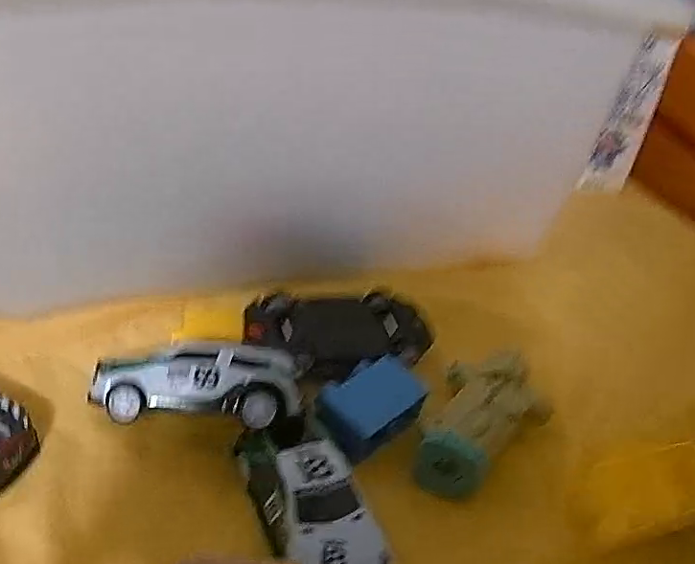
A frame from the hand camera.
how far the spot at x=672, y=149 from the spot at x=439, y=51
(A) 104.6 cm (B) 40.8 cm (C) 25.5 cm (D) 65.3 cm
C
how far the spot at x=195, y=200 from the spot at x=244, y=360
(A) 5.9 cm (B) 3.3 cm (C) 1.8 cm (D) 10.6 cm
A
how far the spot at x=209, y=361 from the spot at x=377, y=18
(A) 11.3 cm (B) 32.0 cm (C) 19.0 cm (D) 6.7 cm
A
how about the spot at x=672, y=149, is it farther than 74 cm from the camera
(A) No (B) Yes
A
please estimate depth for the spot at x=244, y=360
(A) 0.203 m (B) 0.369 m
A
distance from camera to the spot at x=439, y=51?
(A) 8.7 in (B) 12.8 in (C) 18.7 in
A
